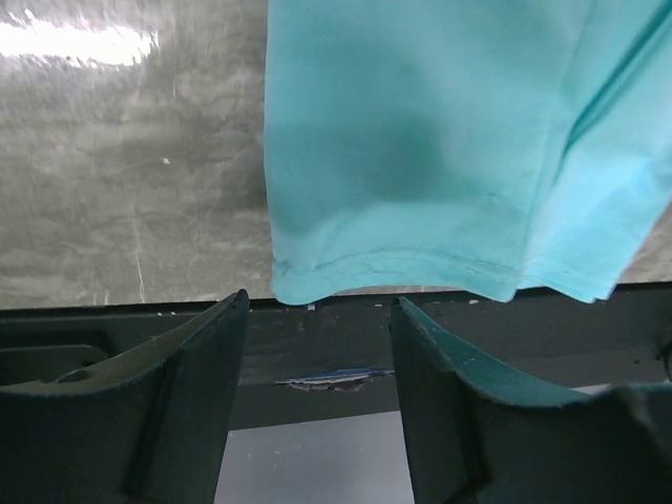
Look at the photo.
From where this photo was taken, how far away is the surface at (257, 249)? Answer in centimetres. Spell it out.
Twenty centimetres
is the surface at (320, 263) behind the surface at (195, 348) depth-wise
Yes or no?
Yes
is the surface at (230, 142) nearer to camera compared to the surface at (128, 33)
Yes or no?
No
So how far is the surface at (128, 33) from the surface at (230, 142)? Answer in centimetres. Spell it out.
Five centimetres
